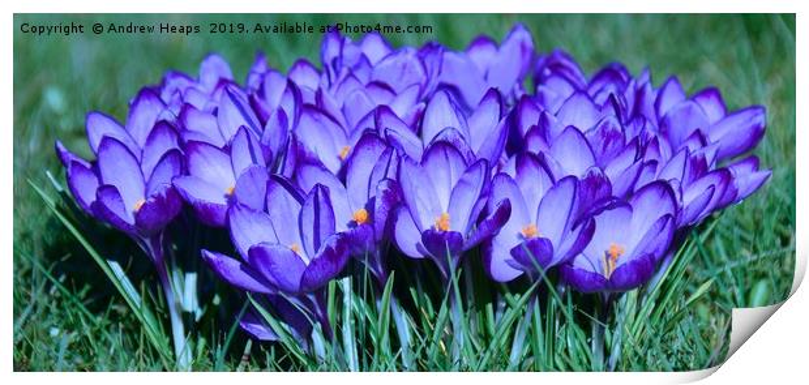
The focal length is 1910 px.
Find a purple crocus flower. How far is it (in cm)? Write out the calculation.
Position in the image: (135, 185)
Edges: (111, 118), (182, 368)
Size in the image = √((182 − 111)² + (368 − 118)²) = 260 px
Real size ≈ 11.3 cm
Distance from the camera = focal length × real size ÷ size in the image = 1910 × 11.3 ÷ 260 = 83.0 cm
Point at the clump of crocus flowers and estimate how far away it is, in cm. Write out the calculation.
Position in the image: (416, 171)
Edges: (67, 176), (766, 171)
Size in the image = √((766 − 67)² + (176 − 171)²) = 699 px
Real size ≈ 29.9 cm
Distance from the camera = focal length × real size ÷ size in the image = 1910 × 29.9 ÷ 699 = 81.7 cm
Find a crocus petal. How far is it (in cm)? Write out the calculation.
Position in the image: (419, 193)
Edges: (405, 157), (431, 225)
Size in the image = √((431 − 405)² + (225 − 157)²) = 73 px
Real size ≈ 3.0 cm
Distance from the camera = focal length × real size ÷ size in the image = 1910 × 3.0 ÷ 73 = 78.5 cm
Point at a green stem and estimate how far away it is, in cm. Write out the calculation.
Position in the image: (170, 302)
Edges: (153, 236), (187, 369)
Size in the image = √((187 − 153)² + (369 − 236)²) = 137 px
Real size ≈ 6.2 cm
Distance from the camera = focal length × real size ÷ size in the image = 1910 × 6.2 ÷ 137 = 86.4 cm
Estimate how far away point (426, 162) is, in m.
0.790
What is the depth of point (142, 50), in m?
1.247
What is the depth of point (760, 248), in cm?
93.8
